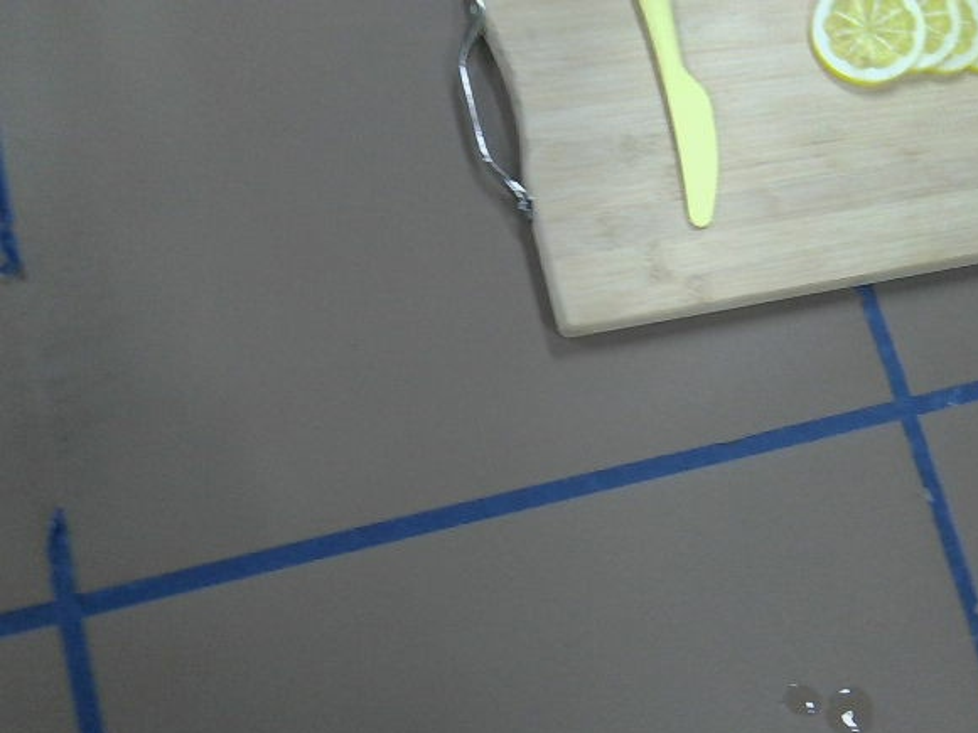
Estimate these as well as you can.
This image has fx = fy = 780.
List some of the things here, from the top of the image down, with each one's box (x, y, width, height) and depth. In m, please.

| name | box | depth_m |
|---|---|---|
| lemon slice | [811, 0, 115, 86] | 0.408 |
| yellow plastic knife | [637, 0, 81, 227] | 0.390 |

